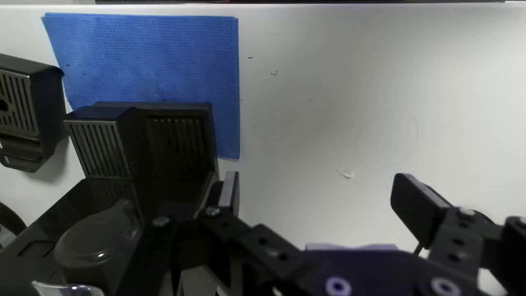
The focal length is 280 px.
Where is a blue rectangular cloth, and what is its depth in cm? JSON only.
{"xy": [152, 57], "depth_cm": 37.8}
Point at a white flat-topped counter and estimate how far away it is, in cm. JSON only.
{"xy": [312, 103], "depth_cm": 38.5}
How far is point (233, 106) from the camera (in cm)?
39.6
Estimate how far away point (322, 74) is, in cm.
36.5
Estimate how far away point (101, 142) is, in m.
0.360
